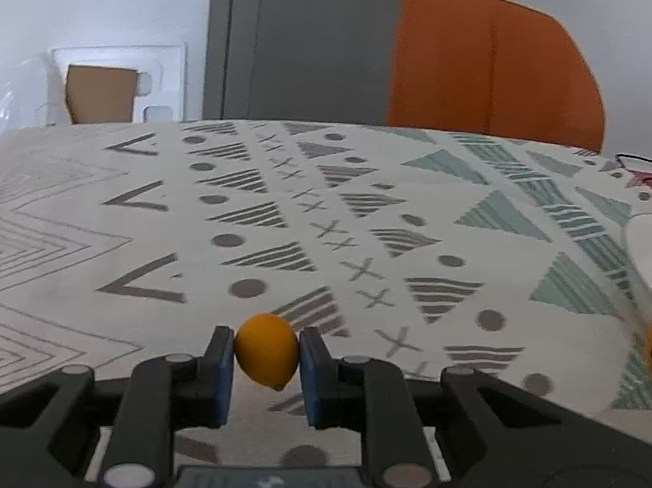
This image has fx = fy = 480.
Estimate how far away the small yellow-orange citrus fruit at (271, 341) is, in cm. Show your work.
Physical size ~ 2.0 cm
Endpoints: (250, 378), (285, 320)
Size in pixels = sqrt((285 - 250)**2 + (378 - 320)**2) = 68 px
Distance from the camera = focal length * physical size / size in pixels = 480 * 2.0 / 68 = 14.1 cm
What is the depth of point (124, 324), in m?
0.211
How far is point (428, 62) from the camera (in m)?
0.653
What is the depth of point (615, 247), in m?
0.322
